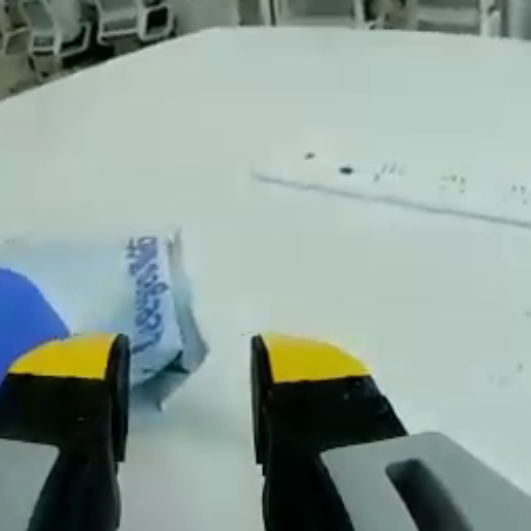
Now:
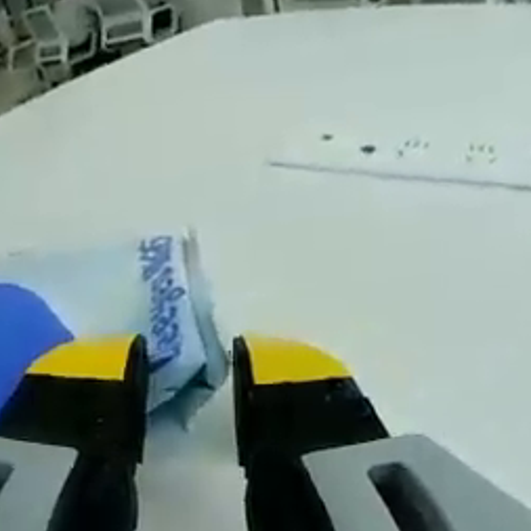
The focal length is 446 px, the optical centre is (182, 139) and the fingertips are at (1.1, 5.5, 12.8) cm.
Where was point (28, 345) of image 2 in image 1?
[19, 331]
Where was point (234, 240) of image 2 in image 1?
[218, 244]
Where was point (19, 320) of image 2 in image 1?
[13, 304]
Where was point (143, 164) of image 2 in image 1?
[134, 165]
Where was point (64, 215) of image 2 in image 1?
[56, 208]
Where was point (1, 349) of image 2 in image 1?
out of view
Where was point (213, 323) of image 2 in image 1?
[192, 315]
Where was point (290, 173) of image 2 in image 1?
[272, 186]
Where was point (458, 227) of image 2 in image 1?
[423, 249]
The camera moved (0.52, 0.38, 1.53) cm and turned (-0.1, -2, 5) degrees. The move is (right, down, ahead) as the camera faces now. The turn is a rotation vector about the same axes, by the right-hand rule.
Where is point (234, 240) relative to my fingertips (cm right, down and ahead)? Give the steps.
Same point in image 1: (218, 244)
Lens distortion: small
Without the rotation = (218, 244) rotated by (0.1, 2, -5) degrees = (243, 239)
Disparity in x = 243 − 234 = 9 px, too small to triangulate
Estimated depth ≈ 22.0 cm
Right of the camera = (x − centre x) × depth / focal length = (234 − 182) × 22.0 / 446 = 2.6 cm
Down from the camera = (y − centre y) × depth / focal length = (240 − 139) × 22.0 / 446 = 5.0 cm
From the fingertips = (right, down, depth) − fingertips = (2.6, 5.0, 22.0) − (1.1, 5.5, 12.8) = (1.5, -0.5, 9.2) cm
Would the fingertips close on that exact spot? no
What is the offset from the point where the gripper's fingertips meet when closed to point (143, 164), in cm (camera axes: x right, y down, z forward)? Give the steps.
Same point in image 1: (134, 165)
Lens distortion: small
Without the rotation = (134, 165) rotated by (0.1, 2, -5) degrees = (152, 168)
Disparity in x = 152 − 143 = 9 px, too small to triangulate
Estimated depth ≈ 33.5 cm
Right of the camera = (x − centre x) × depth / focal length = (143 − 182) × 33.5 / 446 = -2.9 cm
Down from the camera = (y − centre y) × depth / focal length = (164 − 139) × 33.5 / 446 = 1.9 cm
From the fingertips = (right, down, depth) − fingertips = (-2.9, 1.9, 33.5) − (1.1, 5.5, 12.8) = (-4.0, -3.6, 20.7) cm
Would the fingertips close on that exact spot? no
